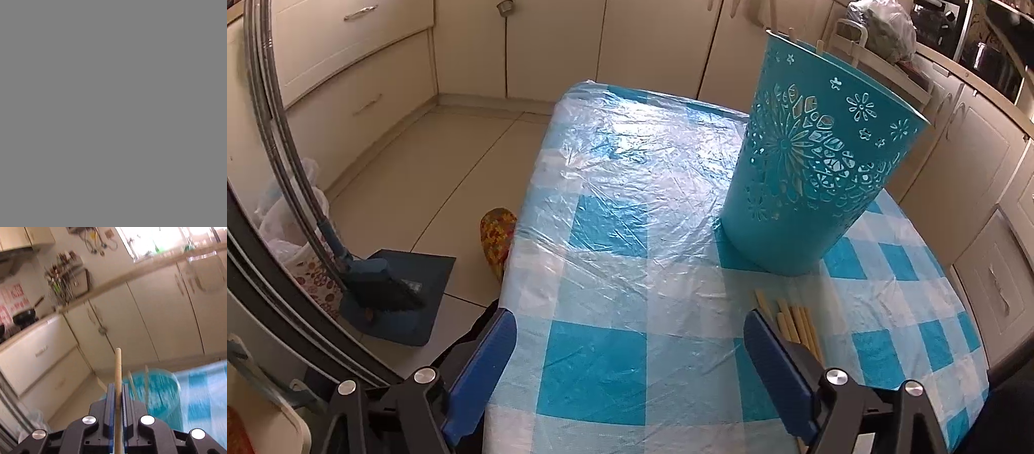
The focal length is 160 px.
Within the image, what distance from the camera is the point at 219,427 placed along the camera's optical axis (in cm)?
23.8

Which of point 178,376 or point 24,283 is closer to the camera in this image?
point 178,376

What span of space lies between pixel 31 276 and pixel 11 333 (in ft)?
2.653

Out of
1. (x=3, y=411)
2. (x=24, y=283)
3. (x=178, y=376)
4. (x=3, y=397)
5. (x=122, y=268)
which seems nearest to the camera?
(x=178, y=376)

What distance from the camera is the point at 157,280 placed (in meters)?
0.947

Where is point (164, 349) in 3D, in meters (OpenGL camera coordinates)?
(0.383, -0.065, -1.165)

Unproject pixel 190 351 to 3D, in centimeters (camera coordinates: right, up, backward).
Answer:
(55.7, -7.5, -106.6)

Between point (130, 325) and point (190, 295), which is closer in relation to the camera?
point (190, 295)

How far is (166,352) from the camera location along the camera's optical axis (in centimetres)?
117.1

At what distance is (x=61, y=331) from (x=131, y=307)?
67.6cm

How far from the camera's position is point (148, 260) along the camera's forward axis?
140.5 centimetres

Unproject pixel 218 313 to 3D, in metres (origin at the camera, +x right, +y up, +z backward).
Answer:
(0.651, 0.177, -0.841)

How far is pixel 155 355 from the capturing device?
1.232 metres

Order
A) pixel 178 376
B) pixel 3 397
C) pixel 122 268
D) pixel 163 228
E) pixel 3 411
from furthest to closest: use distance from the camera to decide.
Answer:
1. pixel 122 268
2. pixel 163 228
3. pixel 3 411
4. pixel 3 397
5. pixel 178 376

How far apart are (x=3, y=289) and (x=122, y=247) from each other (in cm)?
140.5

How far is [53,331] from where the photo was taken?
1.327 meters

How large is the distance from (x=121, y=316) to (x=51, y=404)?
918 millimetres

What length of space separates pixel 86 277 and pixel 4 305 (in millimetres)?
987

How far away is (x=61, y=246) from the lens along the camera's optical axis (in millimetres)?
1678

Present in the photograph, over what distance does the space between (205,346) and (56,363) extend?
118.6 cm

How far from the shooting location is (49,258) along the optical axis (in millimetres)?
1806

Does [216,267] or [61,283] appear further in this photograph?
[61,283]

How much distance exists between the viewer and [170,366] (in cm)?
120.7
